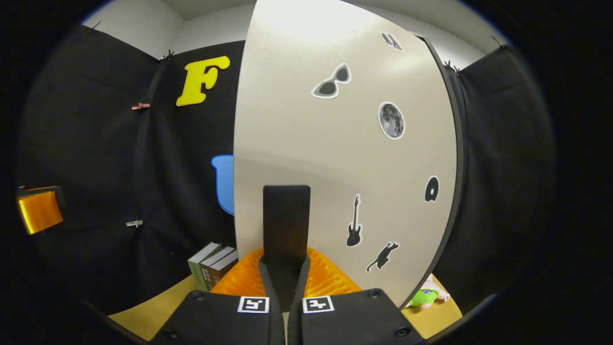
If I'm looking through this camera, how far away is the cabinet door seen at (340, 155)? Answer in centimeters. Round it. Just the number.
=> 15
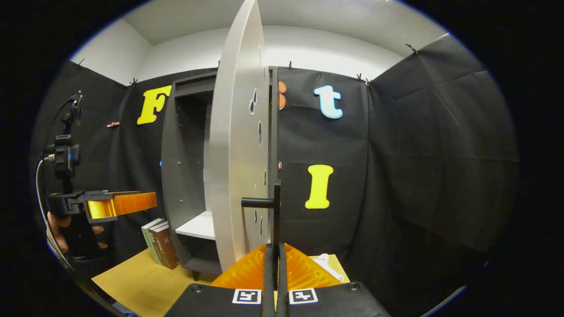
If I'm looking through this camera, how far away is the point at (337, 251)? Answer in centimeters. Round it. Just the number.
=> 94
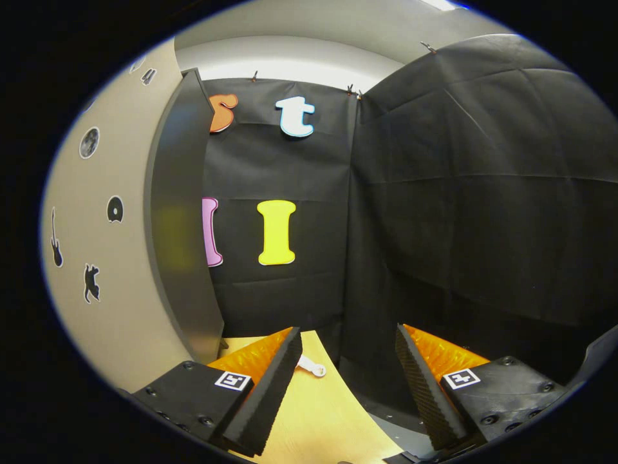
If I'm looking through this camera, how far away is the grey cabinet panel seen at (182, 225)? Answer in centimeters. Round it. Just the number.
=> 42
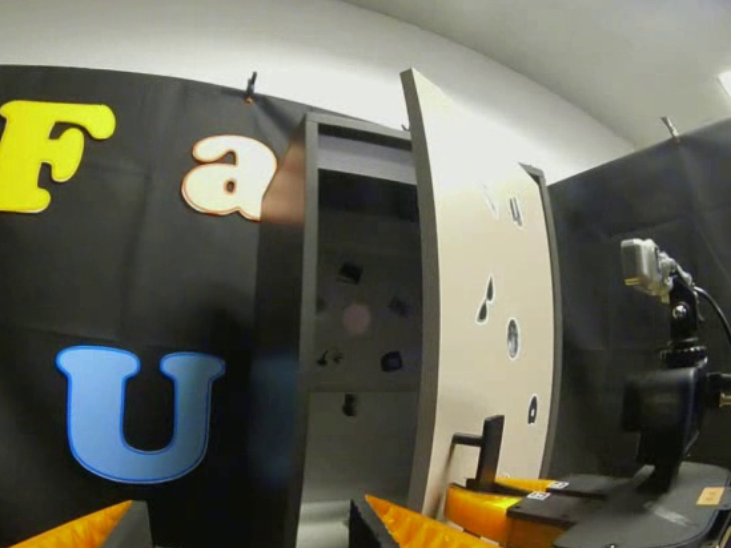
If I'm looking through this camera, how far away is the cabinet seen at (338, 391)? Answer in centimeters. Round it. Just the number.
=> 75
